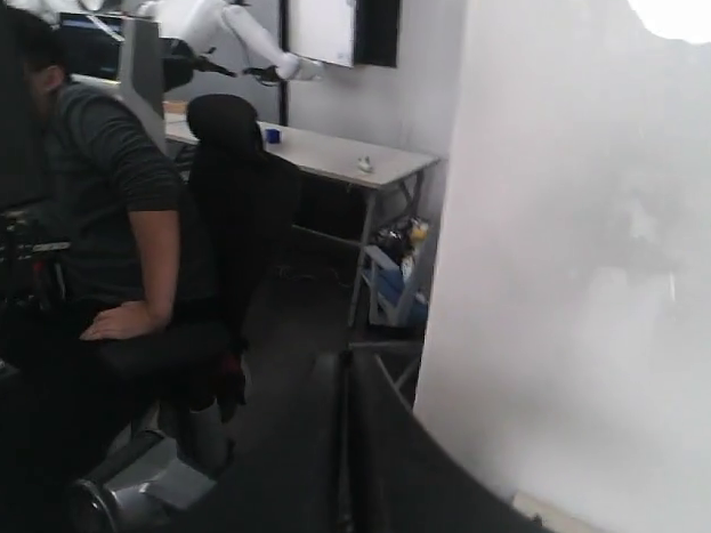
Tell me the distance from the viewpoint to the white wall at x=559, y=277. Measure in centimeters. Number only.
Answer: 72.8
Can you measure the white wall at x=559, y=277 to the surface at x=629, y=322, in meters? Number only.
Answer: 0.097
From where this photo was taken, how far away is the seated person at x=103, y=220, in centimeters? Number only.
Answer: 108.6
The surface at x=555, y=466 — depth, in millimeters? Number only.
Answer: 829
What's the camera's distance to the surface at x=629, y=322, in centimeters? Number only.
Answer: 71.0
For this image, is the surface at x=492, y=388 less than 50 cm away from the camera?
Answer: no
